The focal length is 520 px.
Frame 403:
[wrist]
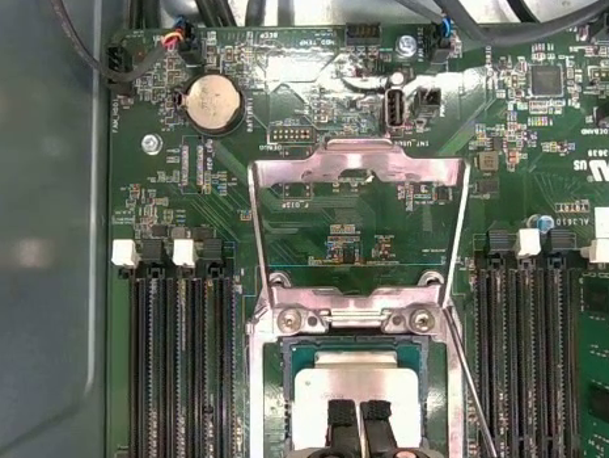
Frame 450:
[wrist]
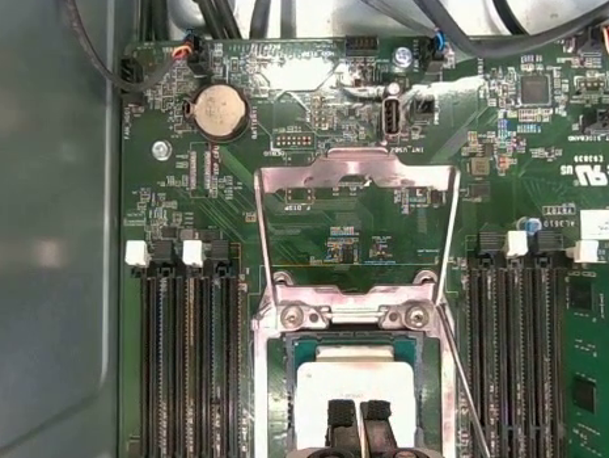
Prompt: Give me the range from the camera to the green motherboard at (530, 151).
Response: ~196 mm

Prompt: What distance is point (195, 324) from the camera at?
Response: ~200 mm

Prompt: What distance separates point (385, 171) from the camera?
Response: ~197 mm

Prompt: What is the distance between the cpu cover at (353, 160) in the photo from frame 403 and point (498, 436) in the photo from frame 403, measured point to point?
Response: ~110 mm

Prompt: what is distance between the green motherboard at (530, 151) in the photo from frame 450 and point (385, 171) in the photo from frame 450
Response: ~57 mm

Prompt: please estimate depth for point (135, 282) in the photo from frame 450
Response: ~202 mm

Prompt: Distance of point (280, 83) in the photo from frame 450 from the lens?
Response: ~204 mm

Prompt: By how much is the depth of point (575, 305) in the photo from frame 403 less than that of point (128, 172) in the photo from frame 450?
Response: 30 mm

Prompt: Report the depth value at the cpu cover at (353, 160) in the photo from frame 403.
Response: ~180 mm

